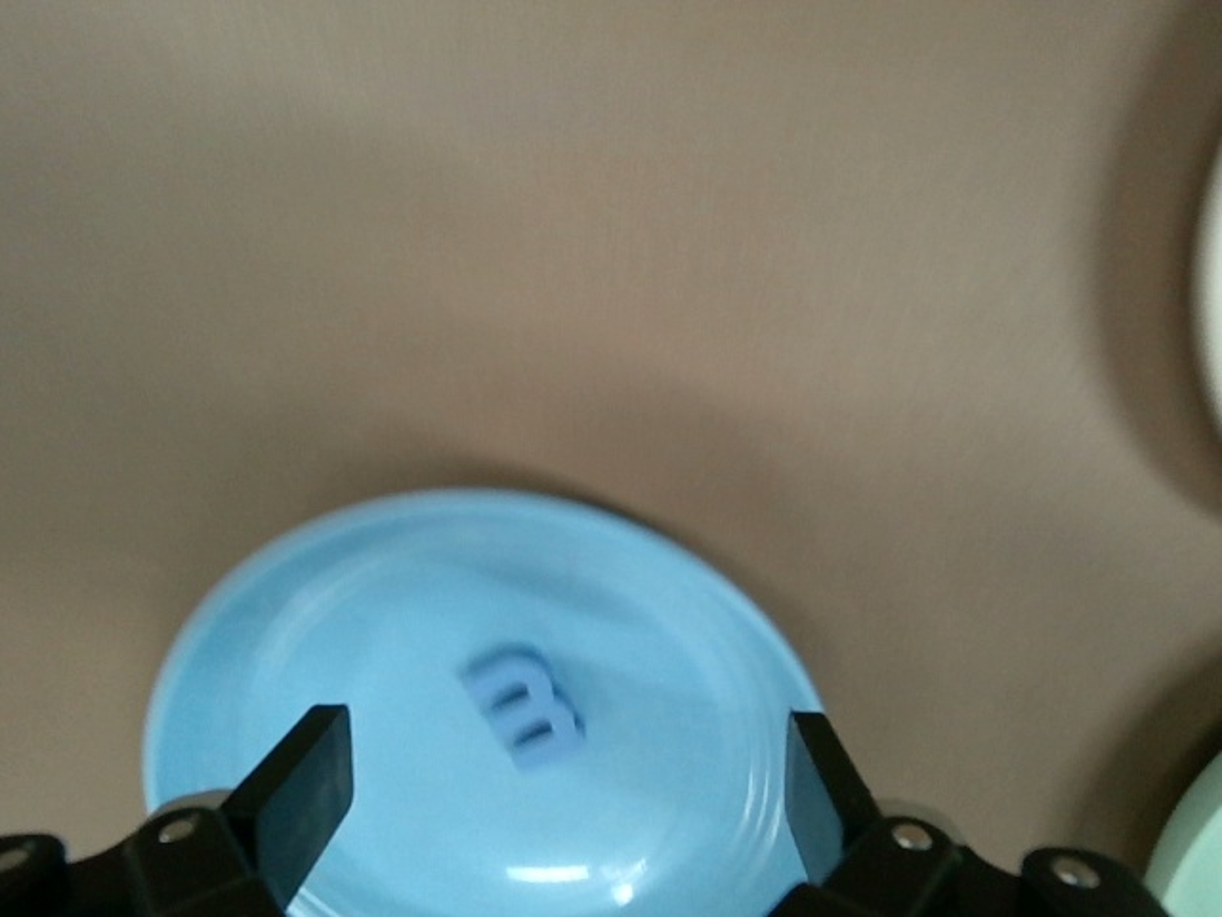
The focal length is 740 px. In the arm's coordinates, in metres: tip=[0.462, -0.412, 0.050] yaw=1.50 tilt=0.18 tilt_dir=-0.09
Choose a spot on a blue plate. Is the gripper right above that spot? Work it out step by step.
Blue plate: at (569, 698)
Going straight down, the gripper lands at: (580, 641)
Error right in the picture ~ -0.004 m
Error up in the picture ~ -0.017 m
Picture right, in the arm's axes = (cos(yaw), sin(yaw)) = (cos(1.50), sin(1.50)) = (0.071, 0.997)
Picture up, in the arm's axes = (-sin(yaw), cos(yaw)) = (-0.997, 0.071)
Move = error right * picture right + error up * picture up = -0.004 * (0.071, 0.997) + (-0.017) * (-0.997, 0.071) = (0.017, -0.005) m
Target = tip + move = (0.462, -0.412) + (0.017, -0.005) = (0.479, -0.417) m
Distance to move = sqrt(0.017**2 + (-0.005)**2) = 0.018 m
Lined up (within 0.02 m)? 0.018 < 0.02, so yes
